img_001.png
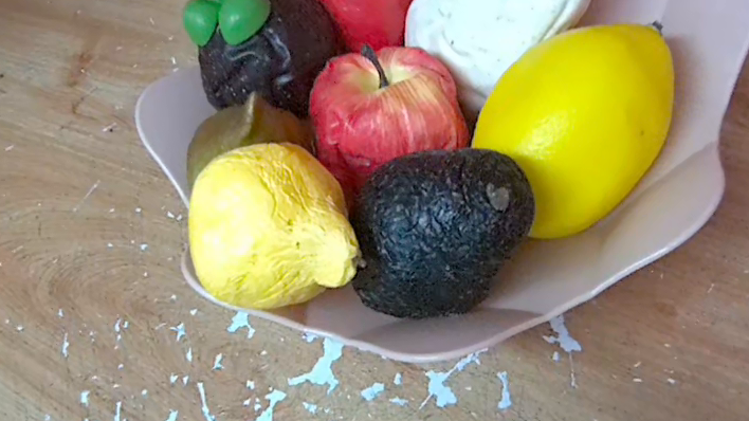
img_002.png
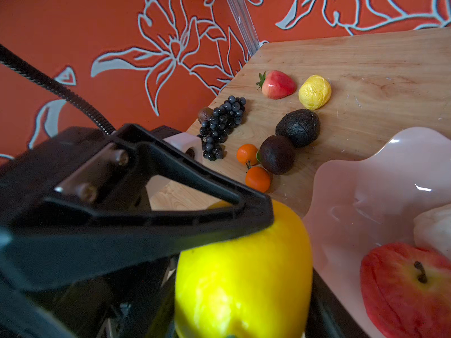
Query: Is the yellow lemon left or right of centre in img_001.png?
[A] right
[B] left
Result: [A] right
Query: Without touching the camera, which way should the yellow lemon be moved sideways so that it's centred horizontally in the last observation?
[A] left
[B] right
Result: [A] left
